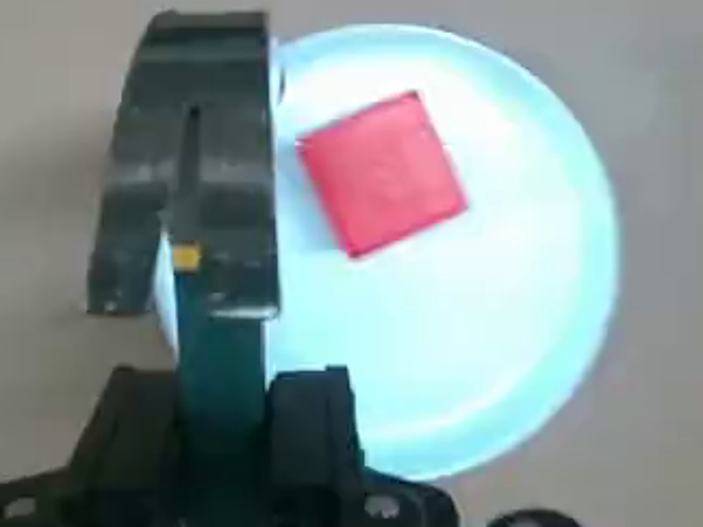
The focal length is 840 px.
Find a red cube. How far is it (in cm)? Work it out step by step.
Position in the image: (380, 170)
Endpoints: (355, 113), (409, 236)
Span in the image = sqrt((409 - 355)**2 + (236 - 113)**2) = 134 px
True span ~ 4.8 cm
Depth = focal length * true span / span in the image = 840 * 4.8 / 134 = 30.1 cm
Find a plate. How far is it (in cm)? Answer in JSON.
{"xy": [467, 326], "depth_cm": 34.5}
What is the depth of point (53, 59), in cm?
34.6
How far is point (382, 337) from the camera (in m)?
0.34
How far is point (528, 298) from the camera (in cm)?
34.4
